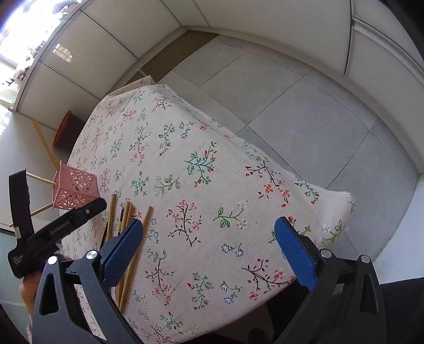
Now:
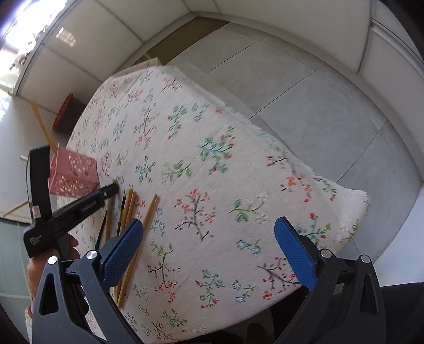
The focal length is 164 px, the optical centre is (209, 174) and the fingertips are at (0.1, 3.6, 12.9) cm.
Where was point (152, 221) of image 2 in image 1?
[148, 230]
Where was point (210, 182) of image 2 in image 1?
[196, 193]
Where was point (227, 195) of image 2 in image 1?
[211, 204]
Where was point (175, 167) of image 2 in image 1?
[166, 181]
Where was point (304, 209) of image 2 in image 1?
[282, 213]
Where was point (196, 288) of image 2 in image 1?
[188, 290]
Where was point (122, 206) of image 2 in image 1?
[121, 217]
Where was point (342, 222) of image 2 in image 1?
[324, 224]
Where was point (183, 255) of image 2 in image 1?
[175, 260]
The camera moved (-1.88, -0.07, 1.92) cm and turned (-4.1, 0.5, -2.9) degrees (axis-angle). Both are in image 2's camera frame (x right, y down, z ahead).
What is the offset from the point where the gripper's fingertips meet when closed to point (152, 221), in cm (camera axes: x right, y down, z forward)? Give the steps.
Same point in image 1: (148, 230)
Lens distortion: small
Without the rotation = (148, 230) rotated by (4.1, -0.5, 2.9) degrees = (145, 214)
Shift in x = 145 - 152 = -7 px, too small to triangulate
Depth by eye ~ 19.7 cm
Right of the camera ~ -7.4 cm
Down from the camera ~ 6.0 cm
Offset = (right, down, depth) - fingertips = (-7.4, 6.0, 19.7) - (0.1, 3.6, 12.9) = (-7.5, 2.4, 6.8) cm
Between the fingers? no
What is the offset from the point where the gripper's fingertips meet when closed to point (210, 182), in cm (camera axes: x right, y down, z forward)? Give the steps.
Same point in image 1: (196, 193)
Lens distortion: small
Without the rotation = (196, 193) rotated by (4.1, -0.5, 2.9) degrees = (194, 180)
Shift in x = 194 - 210 = -16 px
Pixels from centre = 194 - 209 = -15 px
Depth = (focal length * move right - pixels from centre * move ahead) / shift = (164 * (-1.88) - (-15) * 1.92) / (-16) = (-308.32 - (-28.8)) / (-16) = -279.52 / (-16) = 17.5 cm
Right of the camera = (x - centre x) * depth / focal length = (210 - 209) * 17.5 / 164 = 0.1 cm
Down from the camera = (y - centre y) * depth / focal length = (182 - 174) * 17.5 / 164 = 0.9 cm
Offset = (right, down, depth) - fingertips = (0.1, 0.9, 17.5) - (0.1, 3.6, 12.9) = (0.0, -2.7, 4.6) cm
Between the fingers? no
